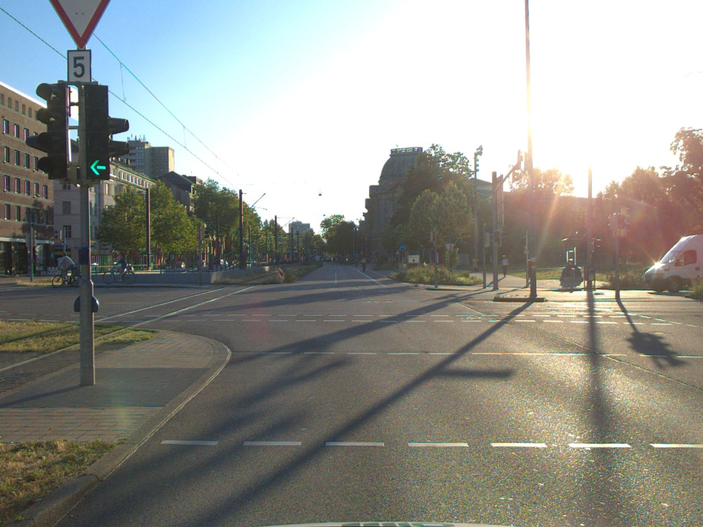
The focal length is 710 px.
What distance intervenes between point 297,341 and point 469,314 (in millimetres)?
7734

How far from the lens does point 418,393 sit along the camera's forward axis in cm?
818

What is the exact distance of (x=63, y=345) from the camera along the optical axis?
13.1 m

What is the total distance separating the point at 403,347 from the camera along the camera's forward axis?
492 inches

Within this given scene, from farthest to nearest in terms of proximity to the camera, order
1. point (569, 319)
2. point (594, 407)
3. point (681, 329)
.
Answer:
point (569, 319) → point (681, 329) → point (594, 407)

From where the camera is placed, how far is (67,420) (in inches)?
266

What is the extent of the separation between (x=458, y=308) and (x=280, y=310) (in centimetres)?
564

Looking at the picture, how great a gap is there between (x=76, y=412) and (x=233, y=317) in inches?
472

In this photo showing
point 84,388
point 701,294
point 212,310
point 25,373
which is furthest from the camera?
point 701,294

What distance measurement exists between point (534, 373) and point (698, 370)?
2467 mm

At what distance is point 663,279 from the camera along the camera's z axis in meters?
34.6

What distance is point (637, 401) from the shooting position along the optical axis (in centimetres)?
784

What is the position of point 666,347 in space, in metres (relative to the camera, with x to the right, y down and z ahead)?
(5.81, 1.47, 13.00)

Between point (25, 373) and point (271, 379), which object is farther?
point (25, 373)

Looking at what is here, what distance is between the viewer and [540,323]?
1716 cm

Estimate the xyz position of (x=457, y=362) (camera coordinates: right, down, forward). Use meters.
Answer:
(1.61, 1.43, 10.75)

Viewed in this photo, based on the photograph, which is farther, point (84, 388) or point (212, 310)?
point (212, 310)

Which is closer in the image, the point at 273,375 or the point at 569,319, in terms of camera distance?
the point at 273,375

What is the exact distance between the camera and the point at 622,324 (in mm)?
17339

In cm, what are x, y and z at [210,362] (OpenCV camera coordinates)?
(-208, 140, 1054)

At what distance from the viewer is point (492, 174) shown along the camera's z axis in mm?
40212

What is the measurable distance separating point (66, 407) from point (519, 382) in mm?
5402

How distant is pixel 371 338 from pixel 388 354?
2.40 meters
